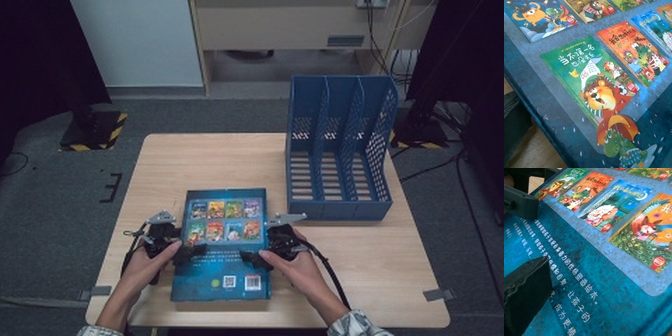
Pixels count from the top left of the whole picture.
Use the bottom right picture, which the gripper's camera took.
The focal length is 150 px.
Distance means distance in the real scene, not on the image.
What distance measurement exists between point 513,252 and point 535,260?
0.207 ft

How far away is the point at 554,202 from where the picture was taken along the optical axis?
6.52 inches

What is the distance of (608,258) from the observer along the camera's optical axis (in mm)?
93

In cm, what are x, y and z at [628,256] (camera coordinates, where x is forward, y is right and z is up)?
(8.7, 2.4, -0.3)

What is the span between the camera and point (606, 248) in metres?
0.098

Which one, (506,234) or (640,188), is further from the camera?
(506,234)

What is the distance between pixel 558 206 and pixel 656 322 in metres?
0.135

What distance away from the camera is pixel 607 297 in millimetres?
79

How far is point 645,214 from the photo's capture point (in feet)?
0.322

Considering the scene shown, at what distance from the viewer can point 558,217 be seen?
0.145 meters

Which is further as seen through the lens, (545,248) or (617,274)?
(545,248)

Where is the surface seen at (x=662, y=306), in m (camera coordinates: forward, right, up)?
(0.064, 0.034, -0.025)

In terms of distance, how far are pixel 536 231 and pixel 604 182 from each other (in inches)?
3.07

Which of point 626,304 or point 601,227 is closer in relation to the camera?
point 626,304

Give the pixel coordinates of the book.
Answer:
(603, 255)

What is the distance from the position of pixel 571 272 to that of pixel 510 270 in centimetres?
5.1

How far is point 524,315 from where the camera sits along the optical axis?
69 mm

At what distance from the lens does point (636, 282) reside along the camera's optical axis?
0.249ft
